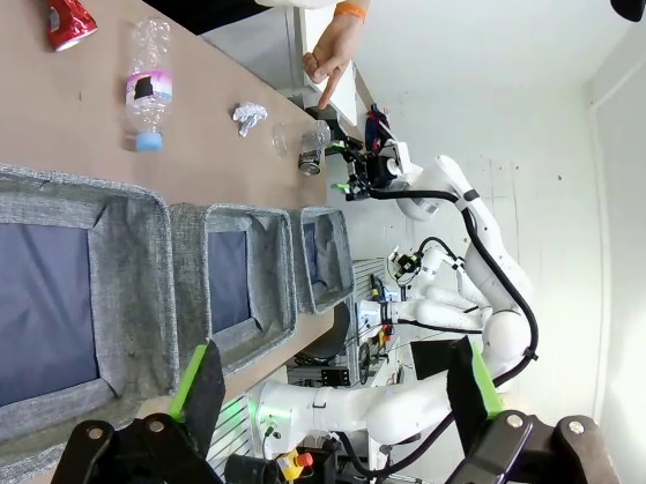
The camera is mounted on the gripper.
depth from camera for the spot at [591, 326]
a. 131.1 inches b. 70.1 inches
a.

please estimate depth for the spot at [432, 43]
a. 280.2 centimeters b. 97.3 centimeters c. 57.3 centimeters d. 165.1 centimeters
a.

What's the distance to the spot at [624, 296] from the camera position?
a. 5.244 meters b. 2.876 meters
b.

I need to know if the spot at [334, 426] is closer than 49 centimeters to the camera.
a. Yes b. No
b.

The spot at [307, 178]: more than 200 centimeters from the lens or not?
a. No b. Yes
a.

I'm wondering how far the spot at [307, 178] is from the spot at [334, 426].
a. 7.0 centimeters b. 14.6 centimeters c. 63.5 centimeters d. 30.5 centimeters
c.

